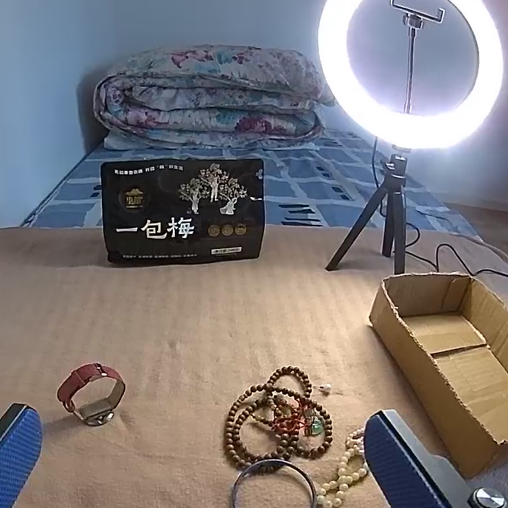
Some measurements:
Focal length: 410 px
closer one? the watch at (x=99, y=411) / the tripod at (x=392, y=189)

That's the watch.

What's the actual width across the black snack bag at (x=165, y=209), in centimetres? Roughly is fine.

Somewhere near 15 cm.

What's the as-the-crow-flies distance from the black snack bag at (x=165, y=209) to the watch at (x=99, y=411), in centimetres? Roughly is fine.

approx 31 cm

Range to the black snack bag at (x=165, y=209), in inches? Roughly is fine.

23 in.

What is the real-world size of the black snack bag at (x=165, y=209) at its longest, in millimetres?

It comes to about 235 mm.

